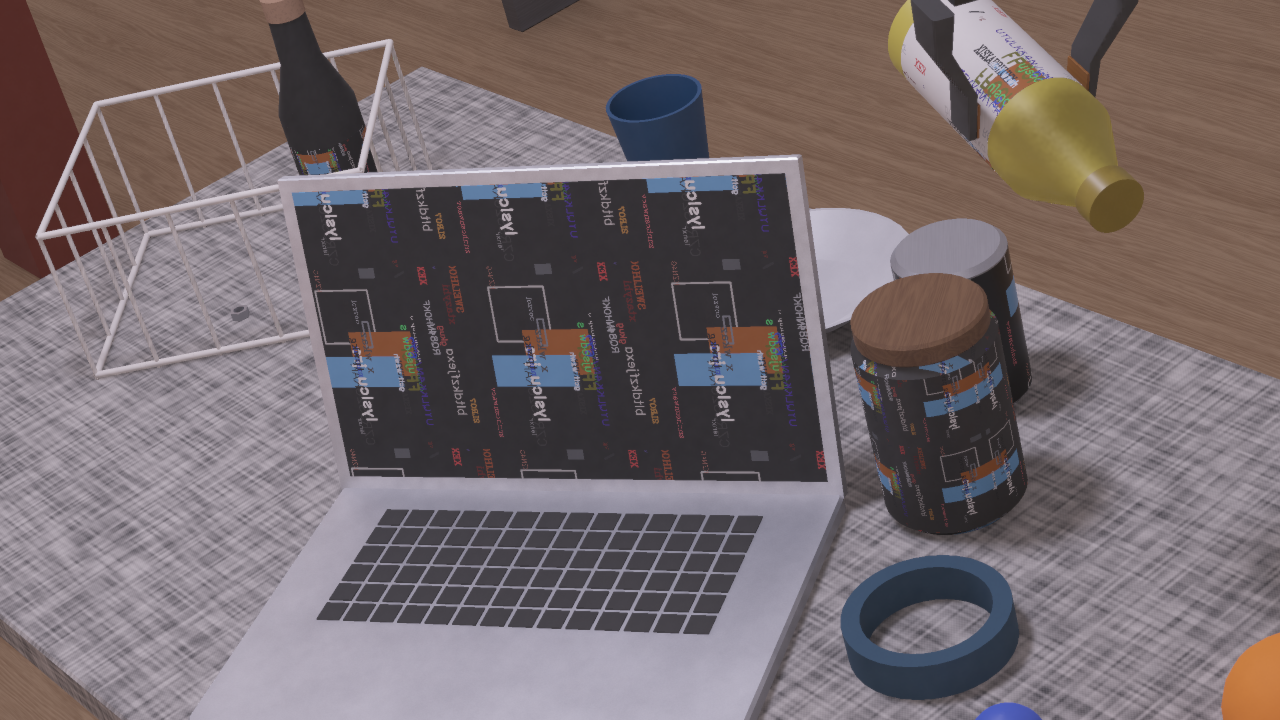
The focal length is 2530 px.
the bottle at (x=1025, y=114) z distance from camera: 1.2 m
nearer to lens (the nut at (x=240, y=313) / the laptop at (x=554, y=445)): the laptop
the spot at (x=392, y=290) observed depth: 1.6 m
